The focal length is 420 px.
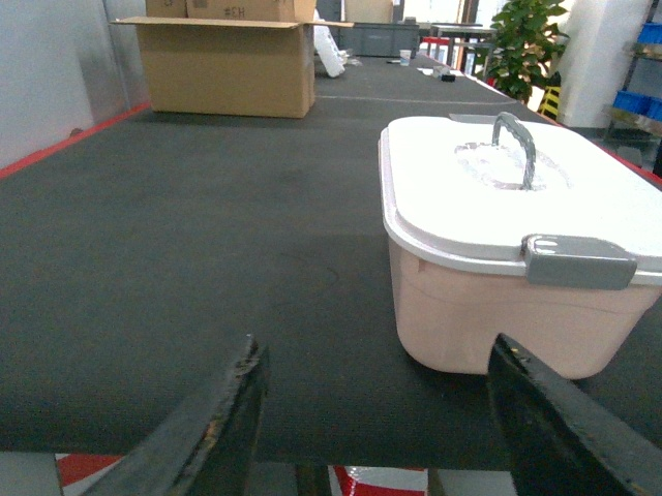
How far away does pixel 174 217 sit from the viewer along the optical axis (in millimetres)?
642

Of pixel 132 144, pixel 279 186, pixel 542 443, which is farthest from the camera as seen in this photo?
pixel 132 144

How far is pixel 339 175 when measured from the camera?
2.695ft

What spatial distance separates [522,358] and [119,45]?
1.47 m

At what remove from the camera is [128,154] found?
900 millimetres

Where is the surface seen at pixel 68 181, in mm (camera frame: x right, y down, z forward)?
(-495, -139, 756)

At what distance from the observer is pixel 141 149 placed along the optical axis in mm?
931

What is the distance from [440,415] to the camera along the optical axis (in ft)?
1.17

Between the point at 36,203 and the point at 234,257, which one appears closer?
the point at 234,257

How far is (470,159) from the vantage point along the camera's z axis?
407 mm

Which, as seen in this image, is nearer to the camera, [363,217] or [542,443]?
[542,443]

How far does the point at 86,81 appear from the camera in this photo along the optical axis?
3.522 feet

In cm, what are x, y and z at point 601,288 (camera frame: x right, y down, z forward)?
(16.6, 2.0, 25.9)

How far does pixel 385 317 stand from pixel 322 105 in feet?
3.71

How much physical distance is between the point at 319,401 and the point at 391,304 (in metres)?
0.15

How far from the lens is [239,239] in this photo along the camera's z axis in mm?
586

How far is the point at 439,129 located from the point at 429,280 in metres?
0.26

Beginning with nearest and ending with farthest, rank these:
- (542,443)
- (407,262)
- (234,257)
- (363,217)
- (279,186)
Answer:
(542,443), (407,262), (234,257), (363,217), (279,186)

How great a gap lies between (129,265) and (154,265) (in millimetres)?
30

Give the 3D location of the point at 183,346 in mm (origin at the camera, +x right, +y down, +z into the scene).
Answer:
(-152, 88, 404)

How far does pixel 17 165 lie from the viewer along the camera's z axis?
82.8 centimetres

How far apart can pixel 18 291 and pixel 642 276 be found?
1.960 feet

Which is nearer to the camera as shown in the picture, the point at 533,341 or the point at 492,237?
the point at 492,237
